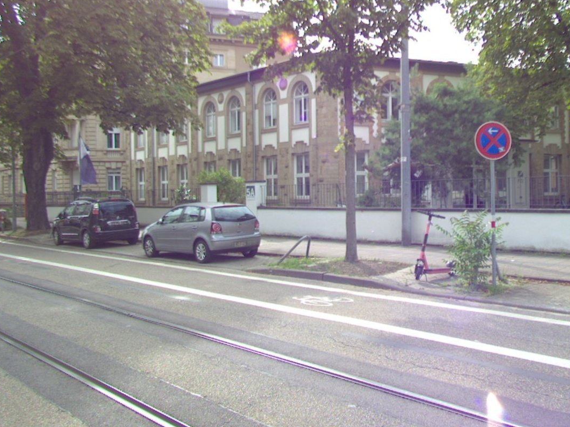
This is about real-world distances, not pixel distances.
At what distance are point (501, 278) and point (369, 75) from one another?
452 centimetres

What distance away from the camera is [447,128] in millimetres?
19484

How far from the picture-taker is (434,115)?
19635mm

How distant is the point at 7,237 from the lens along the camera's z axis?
81.5 ft

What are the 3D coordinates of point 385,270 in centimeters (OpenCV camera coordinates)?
(195, 107, 1022)

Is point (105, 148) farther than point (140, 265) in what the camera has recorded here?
Yes

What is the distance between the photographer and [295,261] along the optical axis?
12.1 metres

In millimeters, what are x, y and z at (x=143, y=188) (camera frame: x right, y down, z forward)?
(-9866, -1739, 39170)

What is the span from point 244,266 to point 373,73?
17.4 ft

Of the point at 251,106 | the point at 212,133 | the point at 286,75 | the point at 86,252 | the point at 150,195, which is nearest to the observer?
the point at 286,75

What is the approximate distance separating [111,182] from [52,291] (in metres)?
41.7

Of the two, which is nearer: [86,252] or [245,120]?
[86,252]

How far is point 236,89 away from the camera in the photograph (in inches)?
1195

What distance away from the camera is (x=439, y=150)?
63.0ft

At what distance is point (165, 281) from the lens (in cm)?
1046

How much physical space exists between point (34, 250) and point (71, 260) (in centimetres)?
448

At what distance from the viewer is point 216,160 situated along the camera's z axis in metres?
32.0

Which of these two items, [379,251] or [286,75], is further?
[379,251]

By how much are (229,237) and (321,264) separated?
9.69 ft

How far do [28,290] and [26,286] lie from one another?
0.63 metres

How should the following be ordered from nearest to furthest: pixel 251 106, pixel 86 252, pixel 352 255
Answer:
pixel 352 255 < pixel 86 252 < pixel 251 106

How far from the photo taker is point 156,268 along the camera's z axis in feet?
42.0

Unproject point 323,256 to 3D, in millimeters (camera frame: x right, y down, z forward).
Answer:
(943, 1028, 13011)
